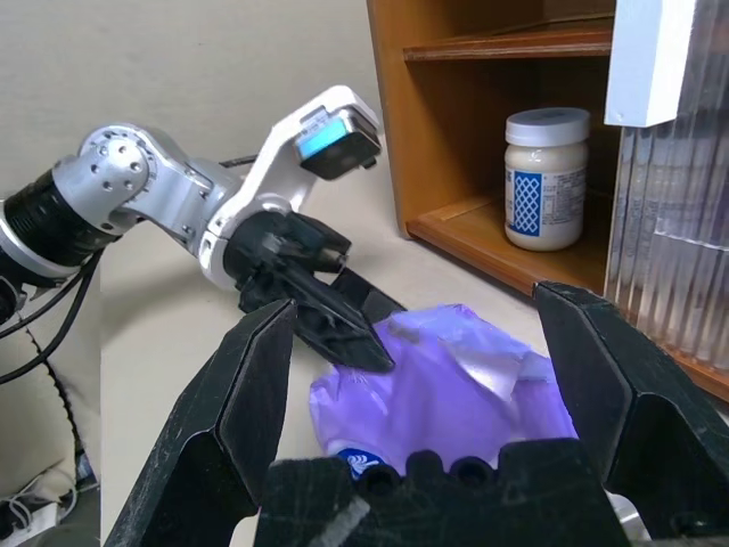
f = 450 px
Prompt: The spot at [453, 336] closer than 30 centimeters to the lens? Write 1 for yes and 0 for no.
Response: 1

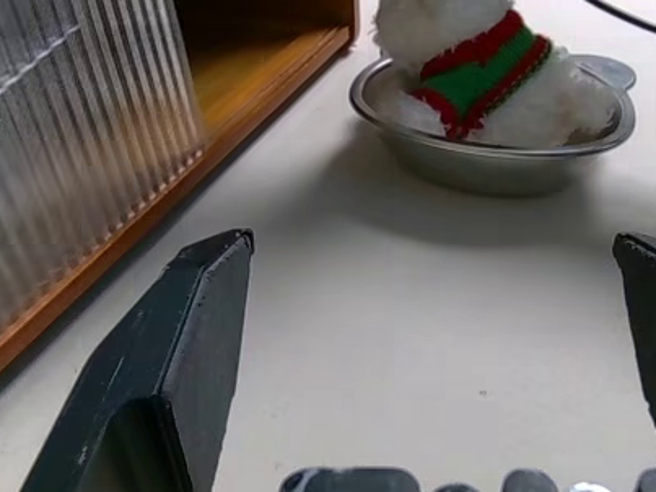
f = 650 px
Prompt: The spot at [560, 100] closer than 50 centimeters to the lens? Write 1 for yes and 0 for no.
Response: 1

